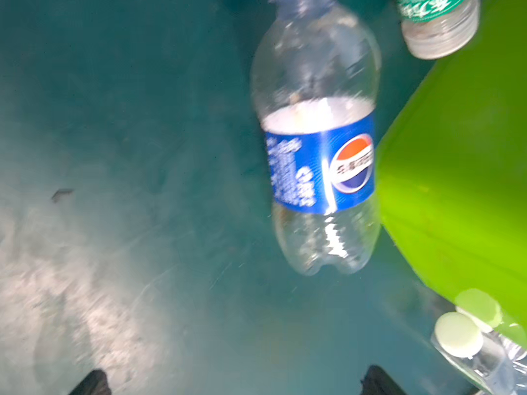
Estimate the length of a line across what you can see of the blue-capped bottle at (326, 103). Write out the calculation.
Real size ≈ 5.8 cm
Edge pixels: (254, 103), (374, 104)
Apparent size = sqrt((374 - 254)^2 + (104 - 103)^2) = 120 px
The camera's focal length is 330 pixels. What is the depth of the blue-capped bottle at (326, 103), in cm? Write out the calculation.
Distance from the camera = focal length * real size / apparent size = 330 * 5.8 / 120 = 15.9 cm
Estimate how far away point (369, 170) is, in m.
0.172
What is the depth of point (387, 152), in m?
0.242
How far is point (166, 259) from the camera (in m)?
0.195
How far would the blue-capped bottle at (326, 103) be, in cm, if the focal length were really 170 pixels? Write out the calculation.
Distance from the camera = focal length * real size / apparent size = 170 * 5.8 / 120 = 8.2 cm
